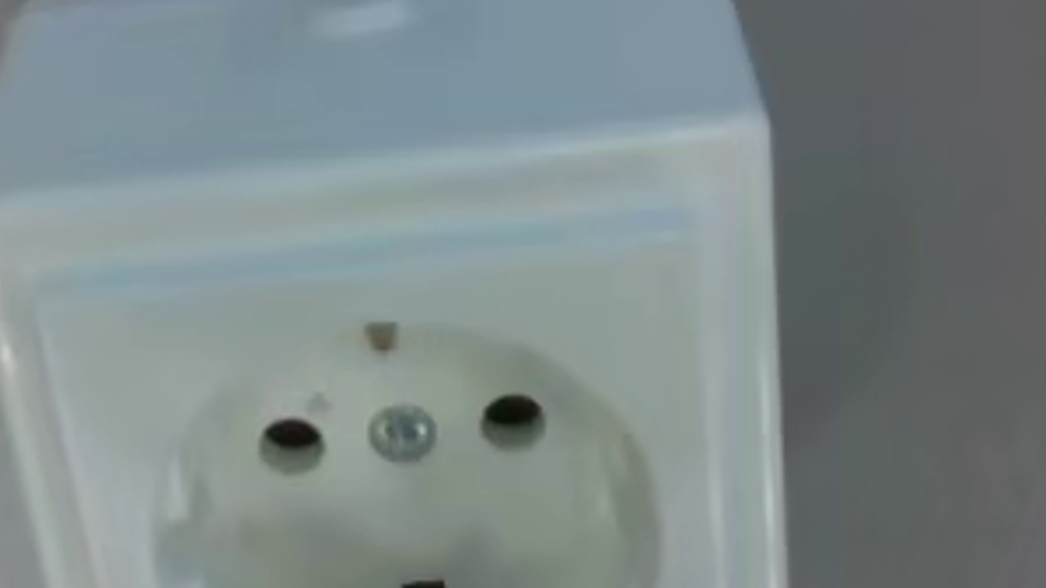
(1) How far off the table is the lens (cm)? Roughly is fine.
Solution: about 19 centimetres
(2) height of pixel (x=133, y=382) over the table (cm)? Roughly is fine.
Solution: about 5 centimetres
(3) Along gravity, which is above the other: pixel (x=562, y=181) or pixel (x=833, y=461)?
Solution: pixel (x=562, y=181)
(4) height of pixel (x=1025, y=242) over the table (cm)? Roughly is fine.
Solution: about 0 centimetres
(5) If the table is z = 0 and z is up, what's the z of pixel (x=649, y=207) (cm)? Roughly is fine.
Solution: about 4 centimetres
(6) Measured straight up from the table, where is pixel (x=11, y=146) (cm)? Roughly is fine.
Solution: about 3 centimetres
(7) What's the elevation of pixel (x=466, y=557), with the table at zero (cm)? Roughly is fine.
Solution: about 3 centimetres
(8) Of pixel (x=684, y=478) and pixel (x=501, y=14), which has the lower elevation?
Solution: pixel (x=501, y=14)
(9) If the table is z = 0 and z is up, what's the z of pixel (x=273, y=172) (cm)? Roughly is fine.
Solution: about 4 centimetres
